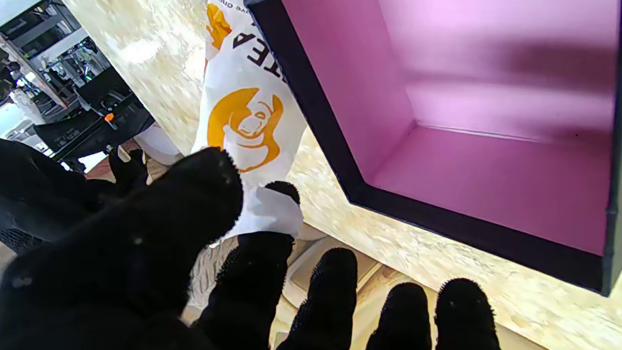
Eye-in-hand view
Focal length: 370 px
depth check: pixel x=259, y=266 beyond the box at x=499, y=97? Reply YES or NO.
NO.
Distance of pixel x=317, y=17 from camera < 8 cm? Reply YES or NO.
NO.
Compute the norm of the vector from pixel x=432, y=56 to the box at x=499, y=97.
4.2 cm.
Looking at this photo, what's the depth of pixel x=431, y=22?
20.2 cm.
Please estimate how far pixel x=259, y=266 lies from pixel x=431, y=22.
15.9 cm.
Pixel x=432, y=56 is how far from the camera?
21.7 cm.
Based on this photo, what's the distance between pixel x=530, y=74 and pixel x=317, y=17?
10.5 cm.
